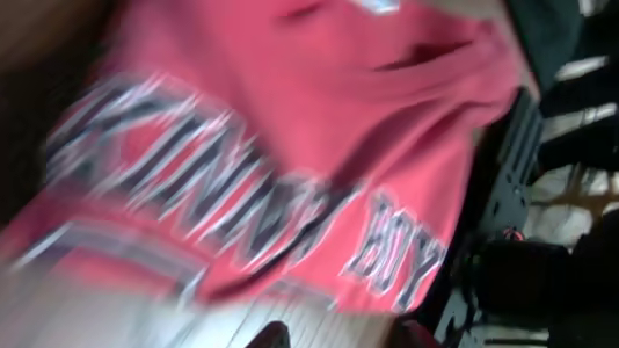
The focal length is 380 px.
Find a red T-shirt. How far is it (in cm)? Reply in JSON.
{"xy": [259, 149], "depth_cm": 15.7}
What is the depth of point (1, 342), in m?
0.14
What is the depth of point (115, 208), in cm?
13.0
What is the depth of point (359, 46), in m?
0.19
